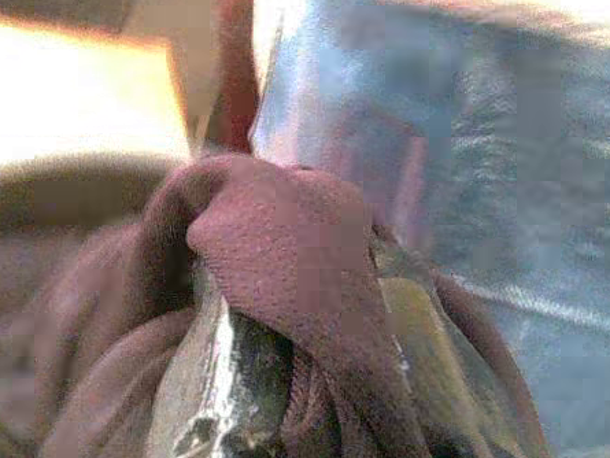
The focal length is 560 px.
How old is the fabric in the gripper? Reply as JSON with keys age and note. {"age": null, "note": "can't tell the fabric's age from a photo"}
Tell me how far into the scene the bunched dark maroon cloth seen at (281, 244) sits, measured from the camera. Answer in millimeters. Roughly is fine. 66 mm
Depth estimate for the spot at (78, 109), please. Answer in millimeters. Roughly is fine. 530 mm
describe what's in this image A blurry close-up of bunched maroon fabric at the gripper's fingers, with a blue surface on the right and a bright pale area at upper left.
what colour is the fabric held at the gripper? dark maroon, brownish purple
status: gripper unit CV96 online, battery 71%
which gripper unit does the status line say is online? The status line says unit CV96 is online.
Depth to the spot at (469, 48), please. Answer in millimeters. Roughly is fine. 269 mm
